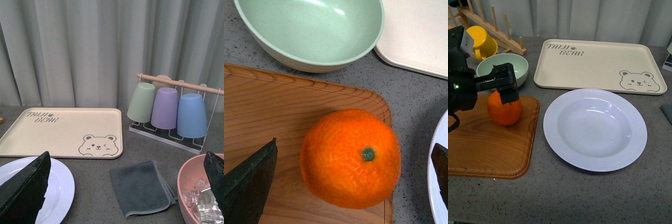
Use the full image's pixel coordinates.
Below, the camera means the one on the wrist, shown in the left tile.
To be in line with the plate at (59, 186), the fingertips should slide 12 cm to the left.
Only counting the approach direction, the plate at (59, 186) is forward of the fingertip plane by 20 cm.
To point right at the plate at (59, 186), the image-frame shift for the gripper is down.
